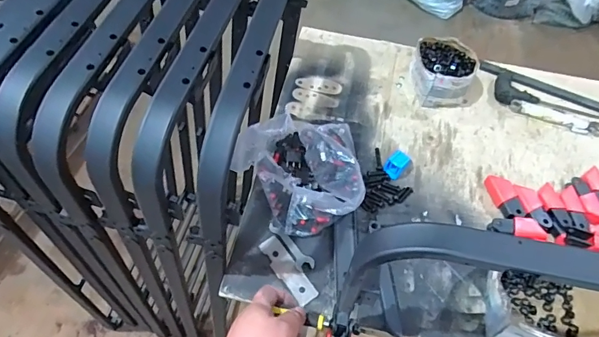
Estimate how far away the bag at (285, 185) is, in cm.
70.1
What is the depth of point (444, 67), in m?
0.810
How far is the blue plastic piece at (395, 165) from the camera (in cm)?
75.1
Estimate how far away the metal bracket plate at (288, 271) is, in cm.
65.1
